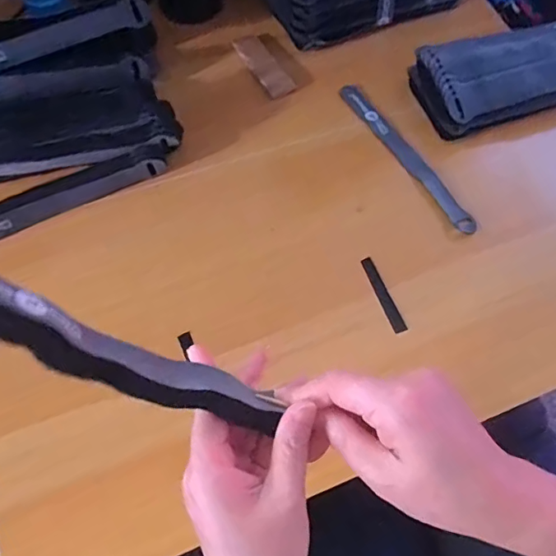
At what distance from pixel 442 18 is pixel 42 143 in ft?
1.50

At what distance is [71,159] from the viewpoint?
18.51 inches

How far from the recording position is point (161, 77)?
0.57 meters

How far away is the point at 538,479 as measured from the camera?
0.27m

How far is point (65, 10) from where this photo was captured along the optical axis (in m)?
0.59

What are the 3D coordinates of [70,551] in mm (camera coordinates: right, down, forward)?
(-136, 181, 336)

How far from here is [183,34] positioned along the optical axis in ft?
1.94

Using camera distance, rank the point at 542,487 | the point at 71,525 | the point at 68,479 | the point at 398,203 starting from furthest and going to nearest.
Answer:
the point at 398,203 > the point at 68,479 > the point at 71,525 > the point at 542,487

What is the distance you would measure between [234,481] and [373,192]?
308 mm

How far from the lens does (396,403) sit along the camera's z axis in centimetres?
24.2

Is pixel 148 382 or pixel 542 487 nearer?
pixel 148 382

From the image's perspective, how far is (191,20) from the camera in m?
0.60

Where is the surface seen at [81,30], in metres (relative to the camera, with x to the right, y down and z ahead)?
(-0.186, -0.236, 0.522)

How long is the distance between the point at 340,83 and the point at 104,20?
0.24 m

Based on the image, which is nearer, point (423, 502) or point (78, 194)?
point (423, 502)

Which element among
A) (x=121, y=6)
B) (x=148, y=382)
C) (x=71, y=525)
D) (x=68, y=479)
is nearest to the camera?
(x=148, y=382)

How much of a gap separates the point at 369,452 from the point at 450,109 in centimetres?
36.3

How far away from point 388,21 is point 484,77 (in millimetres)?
144

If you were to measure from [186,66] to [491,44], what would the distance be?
32.3 cm

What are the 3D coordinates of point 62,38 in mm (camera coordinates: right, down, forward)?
(-205, -229, 523)

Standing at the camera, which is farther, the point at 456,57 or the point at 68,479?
the point at 456,57

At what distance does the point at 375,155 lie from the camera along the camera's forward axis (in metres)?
0.49

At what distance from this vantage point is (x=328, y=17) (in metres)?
0.54
